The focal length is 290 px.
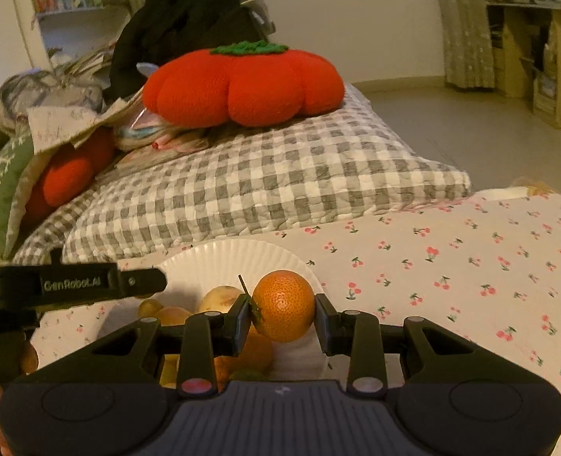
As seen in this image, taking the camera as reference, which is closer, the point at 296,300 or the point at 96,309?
the point at 296,300

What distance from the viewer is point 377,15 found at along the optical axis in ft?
5.094

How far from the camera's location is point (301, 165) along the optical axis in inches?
12.92

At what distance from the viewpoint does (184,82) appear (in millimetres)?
380

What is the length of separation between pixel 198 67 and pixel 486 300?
0.474 m

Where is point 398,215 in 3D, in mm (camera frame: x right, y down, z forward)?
(127, -13, 294)

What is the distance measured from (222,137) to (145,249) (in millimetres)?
221

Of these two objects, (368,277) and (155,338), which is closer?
(155,338)

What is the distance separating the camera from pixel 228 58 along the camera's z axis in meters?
0.406

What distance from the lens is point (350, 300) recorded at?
23.6 centimetres

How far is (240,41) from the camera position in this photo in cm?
79.8

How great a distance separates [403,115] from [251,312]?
66.66 inches

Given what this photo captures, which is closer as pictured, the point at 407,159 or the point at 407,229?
the point at 407,229

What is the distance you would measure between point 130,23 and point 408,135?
1.390 m

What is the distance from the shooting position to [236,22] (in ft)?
2.606

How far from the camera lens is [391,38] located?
1.644 m

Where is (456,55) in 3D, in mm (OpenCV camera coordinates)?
(1199, -1184, 1450)

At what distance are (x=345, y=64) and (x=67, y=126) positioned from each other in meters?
1.931

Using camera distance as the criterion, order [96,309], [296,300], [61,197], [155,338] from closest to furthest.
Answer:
[155,338] → [296,300] → [96,309] → [61,197]

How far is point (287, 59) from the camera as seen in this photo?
15.86 inches

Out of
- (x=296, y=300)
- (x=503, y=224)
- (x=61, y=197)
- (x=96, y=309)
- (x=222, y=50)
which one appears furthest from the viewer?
(x=61, y=197)

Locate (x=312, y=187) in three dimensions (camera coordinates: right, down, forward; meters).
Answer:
(0.035, -0.045, 0.319)

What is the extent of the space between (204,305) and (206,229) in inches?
5.85
